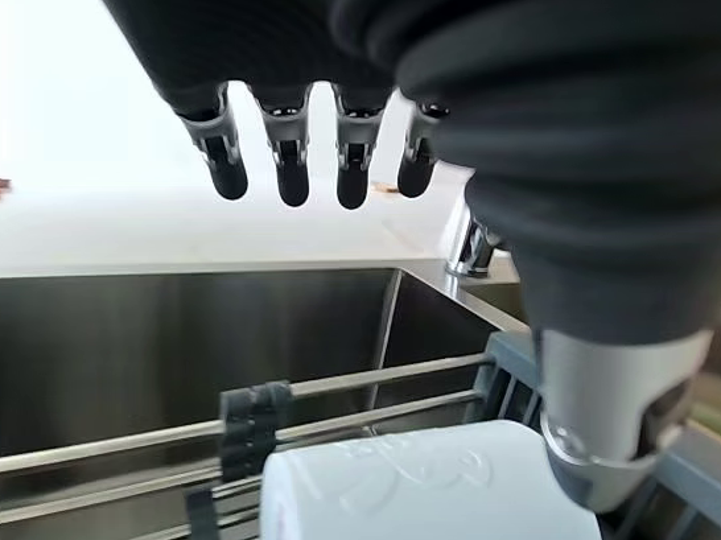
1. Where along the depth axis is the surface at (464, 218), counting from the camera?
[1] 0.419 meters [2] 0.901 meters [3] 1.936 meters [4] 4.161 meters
1
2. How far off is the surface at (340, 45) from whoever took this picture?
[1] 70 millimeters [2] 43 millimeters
1
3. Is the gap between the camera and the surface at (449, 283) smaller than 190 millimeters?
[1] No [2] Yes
1
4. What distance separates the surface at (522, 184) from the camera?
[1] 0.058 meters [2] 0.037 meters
1
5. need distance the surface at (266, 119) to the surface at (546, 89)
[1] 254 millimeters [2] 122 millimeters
2
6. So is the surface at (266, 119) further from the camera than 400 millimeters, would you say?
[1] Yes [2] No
2
